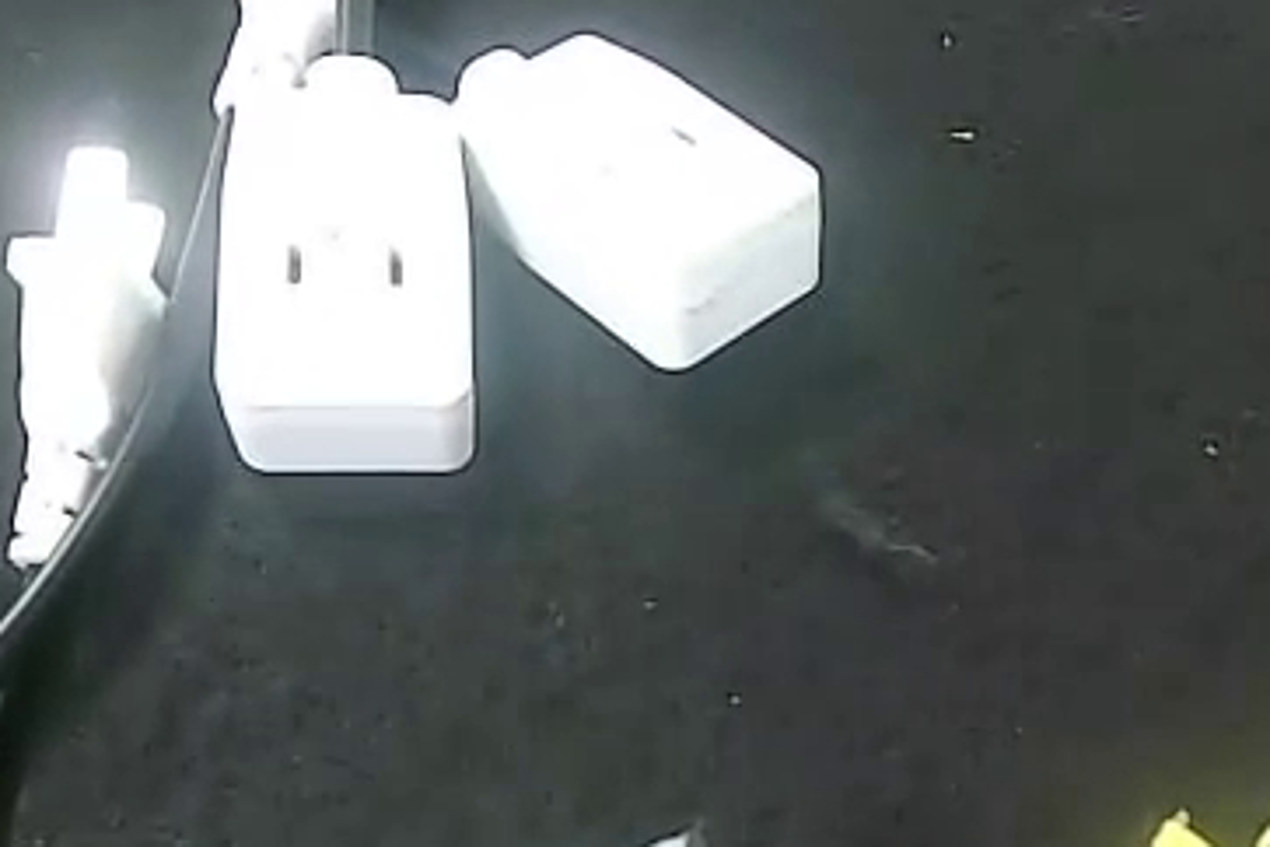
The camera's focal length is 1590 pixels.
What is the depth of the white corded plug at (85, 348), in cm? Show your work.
Physical span ≈ 4.9 cm
Opposite edges: (85, 148), (85, 502)
Apparent span = 502 - 148 = 354 px
Distance from the camera = focal length · physical span / apparent span = 1590 · 4.9 / 354 = 22.0 cm
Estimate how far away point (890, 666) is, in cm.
21.6
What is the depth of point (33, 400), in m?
0.202
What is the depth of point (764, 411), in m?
0.234
